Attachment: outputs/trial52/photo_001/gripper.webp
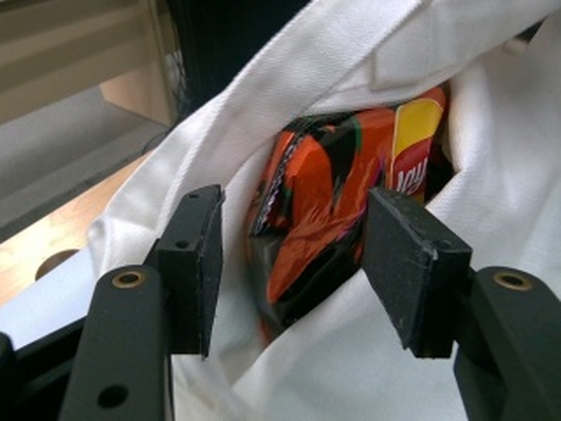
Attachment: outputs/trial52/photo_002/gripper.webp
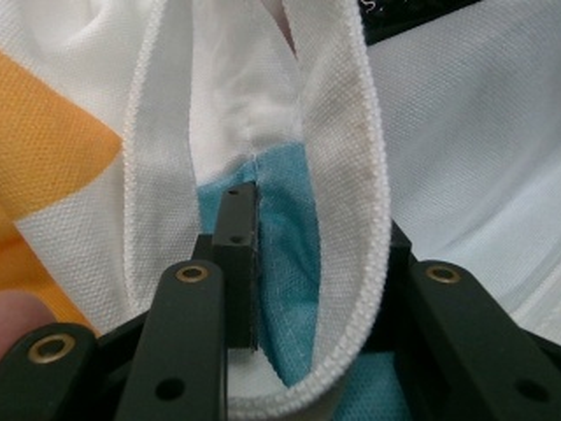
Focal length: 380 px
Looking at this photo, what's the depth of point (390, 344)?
Estimated at 8 cm.

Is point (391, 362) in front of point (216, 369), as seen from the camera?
No.

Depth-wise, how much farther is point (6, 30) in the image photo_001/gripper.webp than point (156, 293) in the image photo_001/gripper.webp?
108 cm behind.

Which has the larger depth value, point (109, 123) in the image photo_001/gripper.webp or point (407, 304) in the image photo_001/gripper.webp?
Probably point (109, 123) in the image photo_001/gripper.webp.

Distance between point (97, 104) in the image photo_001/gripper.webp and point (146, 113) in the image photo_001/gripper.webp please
Roughly 38 cm in a straight line.

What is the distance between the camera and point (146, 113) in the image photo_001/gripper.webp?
The camera is 193 cm from point (146, 113) in the image photo_001/gripper.webp.

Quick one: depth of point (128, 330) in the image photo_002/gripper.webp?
It's about 7 cm away.

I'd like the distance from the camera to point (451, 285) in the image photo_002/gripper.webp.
Its depth is about 7 cm.

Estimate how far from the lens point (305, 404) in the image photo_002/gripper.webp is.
Approximately 7 cm.

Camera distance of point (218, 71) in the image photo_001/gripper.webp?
Point (218, 71) in the image photo_001/gripper.webp sits about 139 cm away.

